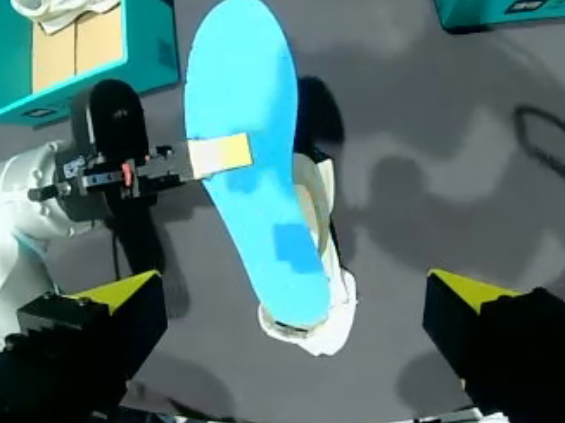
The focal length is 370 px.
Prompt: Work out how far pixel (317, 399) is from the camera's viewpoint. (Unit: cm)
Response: approx. 56.4 centimeters

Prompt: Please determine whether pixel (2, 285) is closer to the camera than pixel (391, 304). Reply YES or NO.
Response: YES

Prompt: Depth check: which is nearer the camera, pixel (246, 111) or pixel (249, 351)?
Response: pixel (246, 111)

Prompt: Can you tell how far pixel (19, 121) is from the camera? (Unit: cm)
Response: approx. 53.7 centimeters

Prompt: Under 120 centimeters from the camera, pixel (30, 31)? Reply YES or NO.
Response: YES

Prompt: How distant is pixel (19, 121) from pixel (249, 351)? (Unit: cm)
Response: approx. 57.6 centimeters

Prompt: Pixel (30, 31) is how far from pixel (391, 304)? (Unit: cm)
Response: approx. 85.8 centimeters

